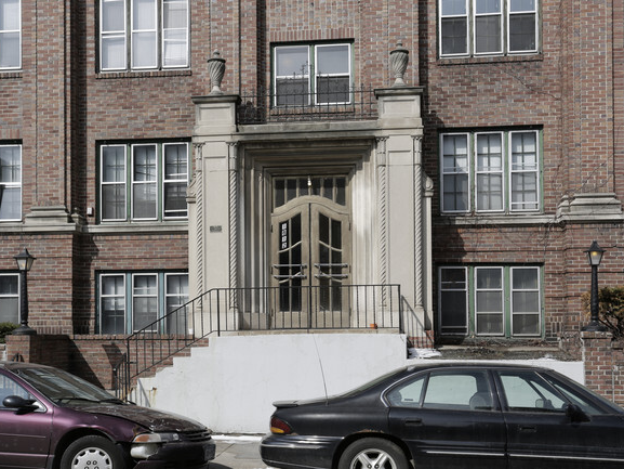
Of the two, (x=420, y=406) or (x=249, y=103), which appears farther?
(x=249, y=103)

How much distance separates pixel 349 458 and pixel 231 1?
11895 mm

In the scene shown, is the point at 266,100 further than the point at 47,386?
Yes

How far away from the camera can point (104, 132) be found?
61.5ft

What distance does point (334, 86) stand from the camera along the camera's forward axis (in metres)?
18.2

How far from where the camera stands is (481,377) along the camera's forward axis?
369 inches

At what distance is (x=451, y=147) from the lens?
1797 centimetres

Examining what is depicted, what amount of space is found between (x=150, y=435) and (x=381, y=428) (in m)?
2.47

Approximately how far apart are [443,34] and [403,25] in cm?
97

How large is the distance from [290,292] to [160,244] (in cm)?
344

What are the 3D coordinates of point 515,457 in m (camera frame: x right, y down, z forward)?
(2.07, 2.27, 8.88)

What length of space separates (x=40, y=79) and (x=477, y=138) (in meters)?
9.34

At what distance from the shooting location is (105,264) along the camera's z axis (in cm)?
1854

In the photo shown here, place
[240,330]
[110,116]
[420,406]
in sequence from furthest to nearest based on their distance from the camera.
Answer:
[110,116] > [240,330] > [420,406]

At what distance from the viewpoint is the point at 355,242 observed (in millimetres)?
17267

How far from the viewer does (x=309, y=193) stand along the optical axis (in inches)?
699

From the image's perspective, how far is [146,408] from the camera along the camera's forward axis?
10.4 m

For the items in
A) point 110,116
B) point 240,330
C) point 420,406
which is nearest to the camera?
point 420,406

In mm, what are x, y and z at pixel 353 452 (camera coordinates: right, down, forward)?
(430, 2274, 9118)

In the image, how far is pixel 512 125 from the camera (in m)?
17.8

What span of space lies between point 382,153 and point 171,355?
17.8 ft

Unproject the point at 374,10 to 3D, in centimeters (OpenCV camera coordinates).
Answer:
(129, -461, 1794)

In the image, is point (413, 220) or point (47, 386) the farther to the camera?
point (413, 220)
